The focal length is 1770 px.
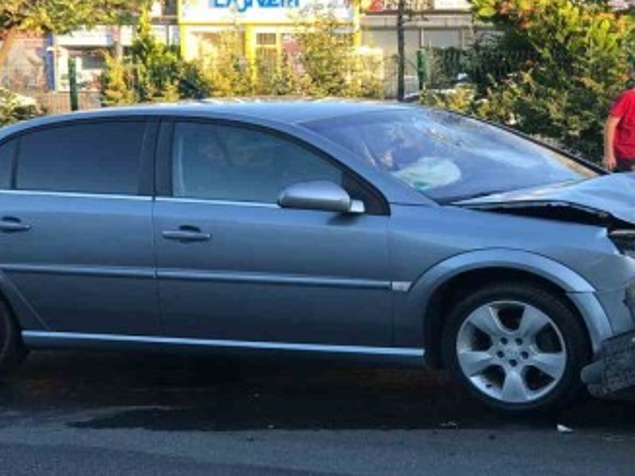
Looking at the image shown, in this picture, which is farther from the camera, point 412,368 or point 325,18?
point 325,18

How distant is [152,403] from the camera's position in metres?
8.62

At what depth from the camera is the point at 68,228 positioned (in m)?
8.78

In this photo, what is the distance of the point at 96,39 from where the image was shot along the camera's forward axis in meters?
70.4

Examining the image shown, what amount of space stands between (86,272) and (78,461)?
1.48 meters

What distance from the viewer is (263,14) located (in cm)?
4087

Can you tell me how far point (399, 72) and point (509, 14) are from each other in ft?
7.78

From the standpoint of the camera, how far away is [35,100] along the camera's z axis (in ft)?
74.3

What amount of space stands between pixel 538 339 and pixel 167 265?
1.90m

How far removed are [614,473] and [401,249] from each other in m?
1.57

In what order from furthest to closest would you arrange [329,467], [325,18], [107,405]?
[325,18] → [107,405] → [329,467]

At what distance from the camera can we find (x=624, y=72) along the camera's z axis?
667 inches

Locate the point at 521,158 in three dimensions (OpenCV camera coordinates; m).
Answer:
(1.02, -0.40, 8.79)

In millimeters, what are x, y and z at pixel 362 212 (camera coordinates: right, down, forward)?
(202, -114, 8014)

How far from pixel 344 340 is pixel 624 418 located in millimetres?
1319

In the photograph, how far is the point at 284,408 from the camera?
835cm

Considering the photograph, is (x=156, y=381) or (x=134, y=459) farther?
(x=156, y=381)

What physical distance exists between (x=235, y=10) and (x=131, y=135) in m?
26.9

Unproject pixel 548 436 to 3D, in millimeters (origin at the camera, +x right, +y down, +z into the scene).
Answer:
(983, 844, 7488)

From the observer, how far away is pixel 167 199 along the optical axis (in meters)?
8.57

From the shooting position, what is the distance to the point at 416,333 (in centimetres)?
791

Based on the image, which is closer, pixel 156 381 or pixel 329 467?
pixel 329 467

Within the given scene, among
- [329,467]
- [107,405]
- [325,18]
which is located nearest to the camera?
[329,467]
